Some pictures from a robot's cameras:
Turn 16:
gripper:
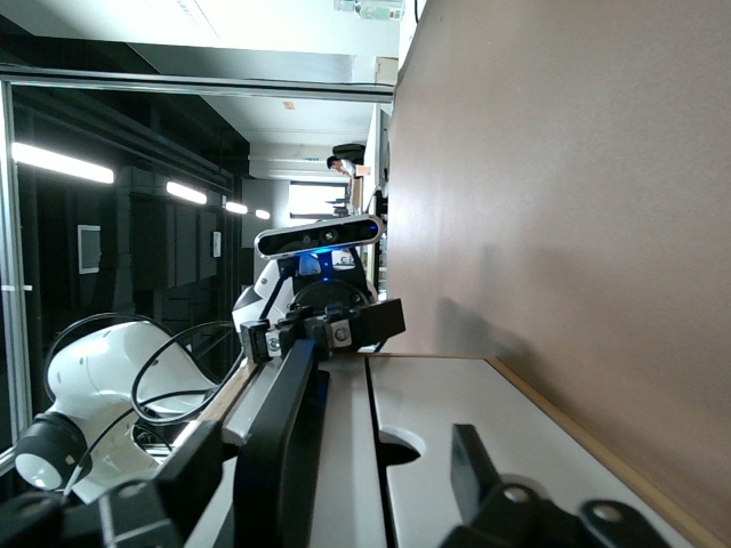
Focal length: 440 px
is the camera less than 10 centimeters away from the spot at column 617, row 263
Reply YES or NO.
NO
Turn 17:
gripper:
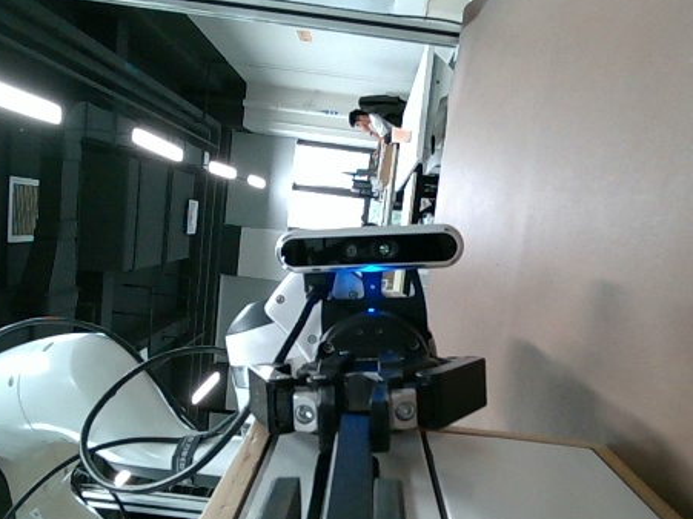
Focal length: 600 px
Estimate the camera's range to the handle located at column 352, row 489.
17.1 centimeters
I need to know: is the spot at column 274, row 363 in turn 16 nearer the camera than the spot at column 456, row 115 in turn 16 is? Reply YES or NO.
YES
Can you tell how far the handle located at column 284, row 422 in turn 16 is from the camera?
14.6 centimeters
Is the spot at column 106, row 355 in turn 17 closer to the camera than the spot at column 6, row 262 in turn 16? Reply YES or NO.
YES
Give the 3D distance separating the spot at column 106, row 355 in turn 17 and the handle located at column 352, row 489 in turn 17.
53.0 centimeters
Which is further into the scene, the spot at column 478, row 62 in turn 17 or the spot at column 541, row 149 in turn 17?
the spot at column 478, row 62 in turn 17
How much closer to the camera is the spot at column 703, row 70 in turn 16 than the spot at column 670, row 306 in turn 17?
12.8 centimeters
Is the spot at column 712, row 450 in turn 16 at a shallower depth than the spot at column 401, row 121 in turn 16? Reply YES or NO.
YES
